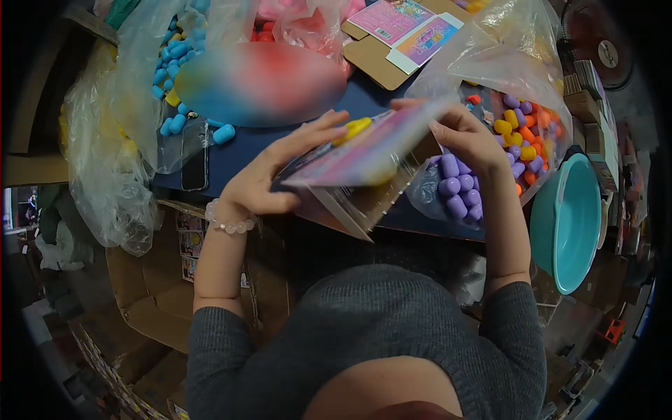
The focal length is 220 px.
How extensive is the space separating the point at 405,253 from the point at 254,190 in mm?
355

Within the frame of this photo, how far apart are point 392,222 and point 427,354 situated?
254mm

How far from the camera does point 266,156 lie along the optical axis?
0.22 meters

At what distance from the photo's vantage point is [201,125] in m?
0.39

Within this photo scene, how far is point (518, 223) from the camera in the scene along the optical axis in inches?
8.77

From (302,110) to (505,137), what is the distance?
0.44m

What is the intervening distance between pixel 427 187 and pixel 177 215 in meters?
1.05

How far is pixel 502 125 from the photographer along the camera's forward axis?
1.144 ft

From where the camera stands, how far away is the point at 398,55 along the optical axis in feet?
1.09

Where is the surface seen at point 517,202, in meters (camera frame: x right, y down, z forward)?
(0.252, 0.000, 0.220)

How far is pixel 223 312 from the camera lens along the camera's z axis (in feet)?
0.86

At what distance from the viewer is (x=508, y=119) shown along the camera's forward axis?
0.35 m

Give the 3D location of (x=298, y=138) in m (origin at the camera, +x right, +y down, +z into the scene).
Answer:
(-0.036, -0.064, 0.209)

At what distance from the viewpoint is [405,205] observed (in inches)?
15.02

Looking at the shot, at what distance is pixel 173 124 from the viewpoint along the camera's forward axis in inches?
14.64

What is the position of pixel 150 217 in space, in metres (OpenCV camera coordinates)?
(-0.448, 0.037, 0.384)
